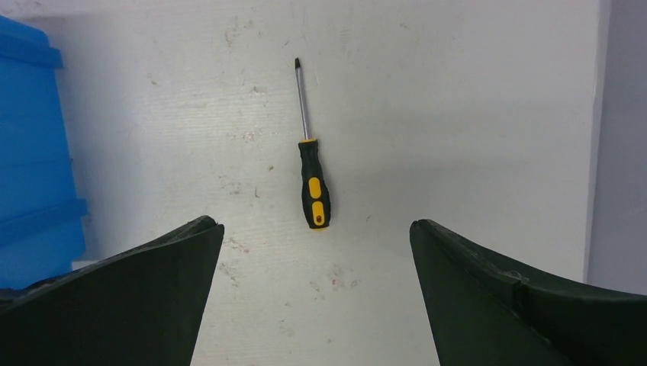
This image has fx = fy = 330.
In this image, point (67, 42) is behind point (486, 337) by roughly 211 mm.
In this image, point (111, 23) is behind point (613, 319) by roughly 245 mm.
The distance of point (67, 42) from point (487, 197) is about 419 mm.
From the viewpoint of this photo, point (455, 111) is 312 mm away.
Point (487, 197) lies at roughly 326 mm from the camera.
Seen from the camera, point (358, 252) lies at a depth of 333 mm.
